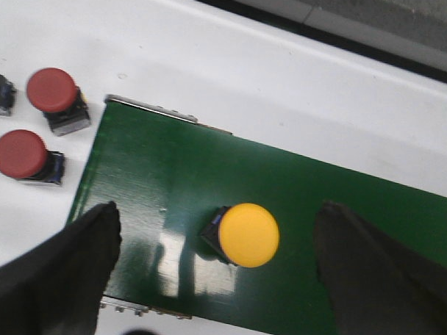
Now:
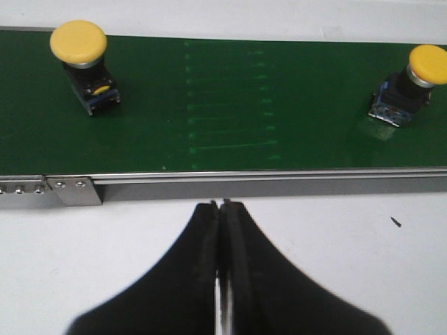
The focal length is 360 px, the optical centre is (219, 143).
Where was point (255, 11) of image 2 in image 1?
[386, 105]
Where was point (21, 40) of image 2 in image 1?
[149, 126]
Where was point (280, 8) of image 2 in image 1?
[414, 108]
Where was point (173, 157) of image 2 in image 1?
[278, 317]
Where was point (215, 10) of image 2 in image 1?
[344, 94]
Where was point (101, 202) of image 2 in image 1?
hidden
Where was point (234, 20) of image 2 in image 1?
[361, 111]
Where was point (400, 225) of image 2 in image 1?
out of view
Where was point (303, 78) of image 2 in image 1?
[433, 246]
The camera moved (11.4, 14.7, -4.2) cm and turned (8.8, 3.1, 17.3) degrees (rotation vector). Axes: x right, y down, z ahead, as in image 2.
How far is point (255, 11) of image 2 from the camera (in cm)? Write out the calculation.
In image 1: (386, 105)
Lens distortion: small
Without the rotation = (386, 105) rotated by (-8.8, -3.1, -17.3) degrees = (351, 117)
Shift in y = 117 − 11 = 106 px
Pixels from centre = 117 − 143 = -26 px
Depth = (focal length × move down − pixels from centre × move ahead) / shift = (360 × 14.7 − (-26) × (-4.2)) / 106 = (5292 − 109.2) / 106 = 5182.8 / 106 = 48.9 cm
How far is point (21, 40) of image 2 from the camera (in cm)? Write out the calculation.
In image 1: (149, 126)
Lens distortion: small
Without the rotation = (149, 126) rotated by (-8.8, -3.1, -17.3) degrees = (135, 206)
Shift in y = 206 − 40 = 166 px
Pixels from centre = 206 − 143 = 63 px
Depth = (focal length × move down − pixels from centre × move ahead) / shift = (360 × 14.7 − 63 × (-4.2)) / 166 = (5292 − (-264.6)) / 166 = 5556.6 / 166 = 33.5 cm
